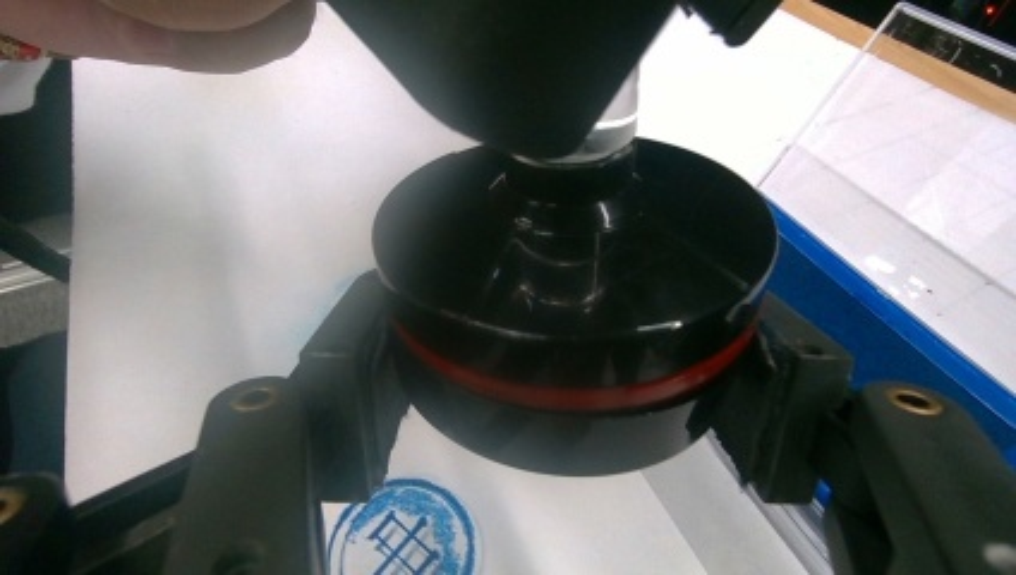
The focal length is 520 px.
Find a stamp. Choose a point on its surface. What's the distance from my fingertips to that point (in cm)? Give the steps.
Where the fingertips would meet: at (548, 317), depth ≈ 11.2 cm
Stamp: at (403, 533), depth ≈ 14.7 cm
Ahead = object depth - fingertip depth = 14.7 - 11.2 = 3.5 cm
Right of the fingertips ≈ -3.8 cm
Down from the fingertips ≈ 6.3 cm
Total distance = √(ahead² + right² + down²) = √(3.5² + (-3.8)² + 6.3²) = 8.1 cm
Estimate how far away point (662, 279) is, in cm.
6.8
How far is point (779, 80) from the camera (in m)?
0.342
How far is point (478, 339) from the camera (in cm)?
6.4
